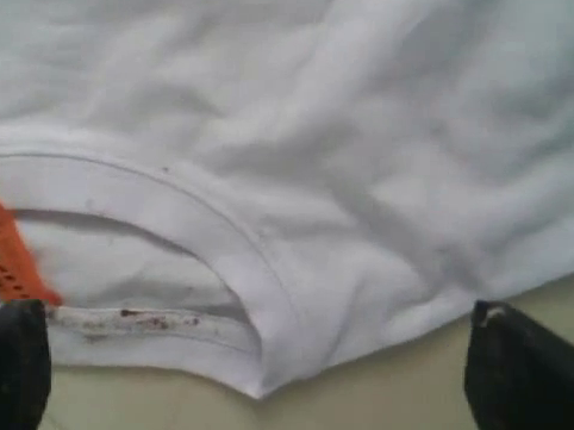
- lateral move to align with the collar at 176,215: Left 3 cm
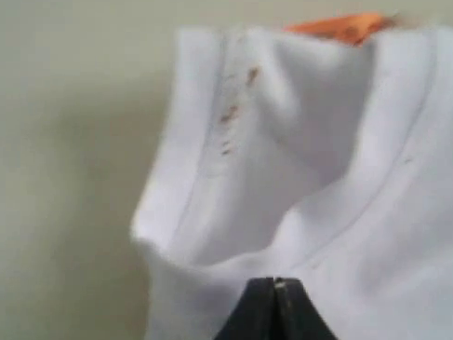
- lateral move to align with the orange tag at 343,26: Right 3 cm
